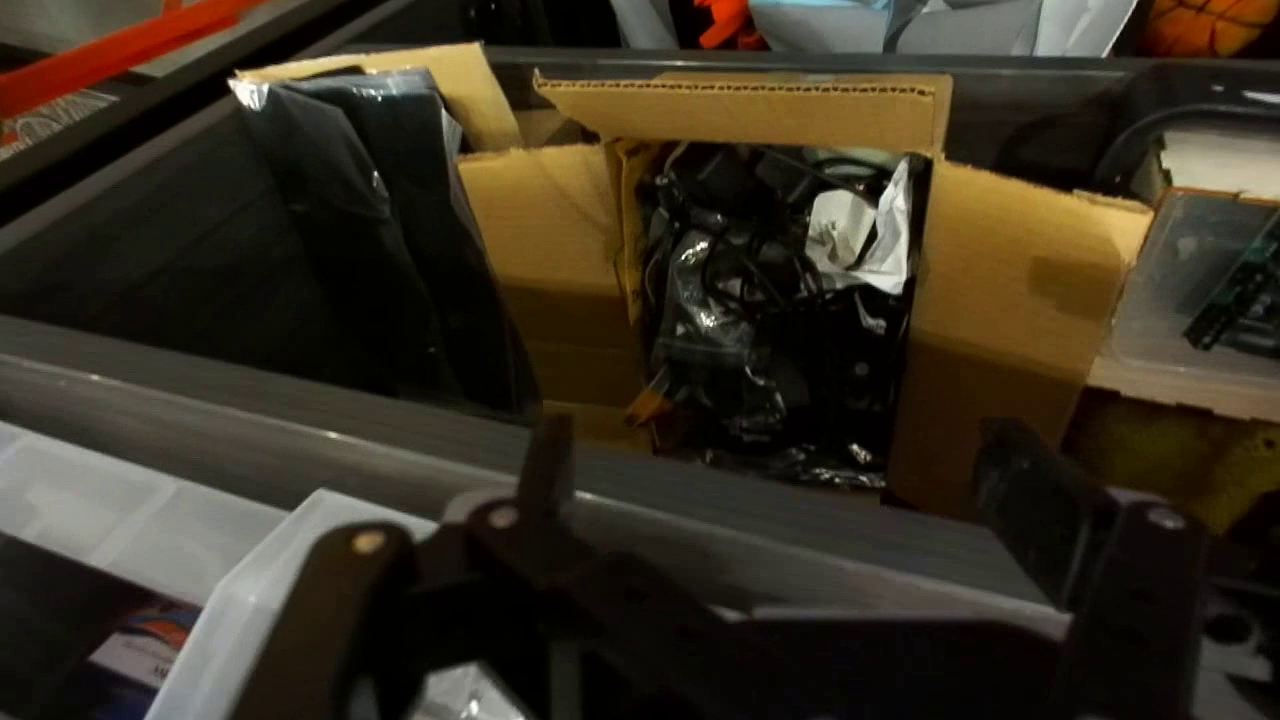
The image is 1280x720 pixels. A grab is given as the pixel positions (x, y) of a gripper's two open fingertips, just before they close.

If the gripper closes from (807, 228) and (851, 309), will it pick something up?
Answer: Yes

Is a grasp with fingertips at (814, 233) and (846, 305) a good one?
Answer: Yes

